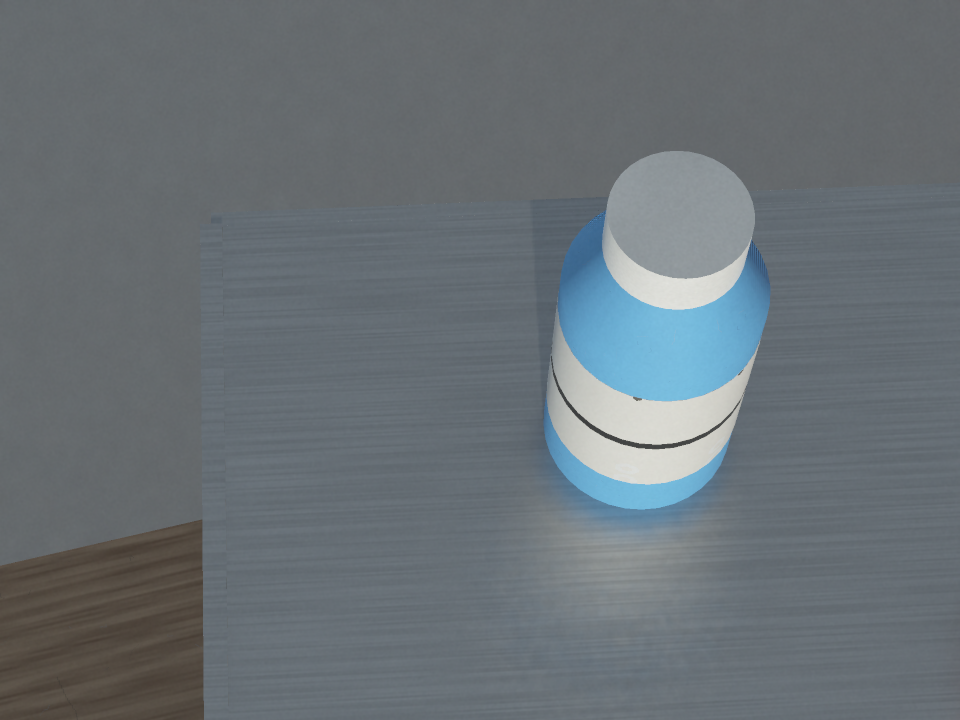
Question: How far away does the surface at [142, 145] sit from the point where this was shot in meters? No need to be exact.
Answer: Roughly 1.9 m.

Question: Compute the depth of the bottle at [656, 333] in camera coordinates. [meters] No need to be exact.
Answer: Roughly 0.5 m.

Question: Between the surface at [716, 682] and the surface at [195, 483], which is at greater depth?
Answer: The surface at [195, 483].

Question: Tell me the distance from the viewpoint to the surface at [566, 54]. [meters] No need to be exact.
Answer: Roughly 1.9 m.

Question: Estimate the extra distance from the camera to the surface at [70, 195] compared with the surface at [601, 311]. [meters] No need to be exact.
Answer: Roughly 1.4 m.

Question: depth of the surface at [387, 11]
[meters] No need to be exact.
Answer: Roughly 1.9 m.

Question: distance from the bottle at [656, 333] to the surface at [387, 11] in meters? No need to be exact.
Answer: Roughly 1.5 m.

